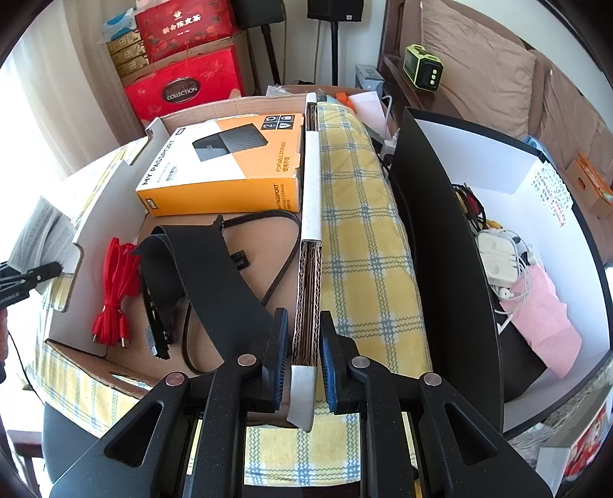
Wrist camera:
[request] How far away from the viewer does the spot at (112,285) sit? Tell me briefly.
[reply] The depth at the spot at (112,285) is 14 centimetres.
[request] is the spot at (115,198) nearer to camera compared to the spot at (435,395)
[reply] no
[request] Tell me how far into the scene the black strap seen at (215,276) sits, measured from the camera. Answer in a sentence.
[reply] Seen from the camera, the black strap seen at (215,276) lies at a depth of 14 centimetres.
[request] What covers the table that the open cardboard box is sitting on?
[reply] The table is covered with a yellow, blue and white checked cloth.
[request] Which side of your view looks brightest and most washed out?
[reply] The left side
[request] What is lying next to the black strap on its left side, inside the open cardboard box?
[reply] A bundled red cable
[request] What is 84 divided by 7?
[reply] 12
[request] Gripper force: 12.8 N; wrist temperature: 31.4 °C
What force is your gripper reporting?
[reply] 12.8 N
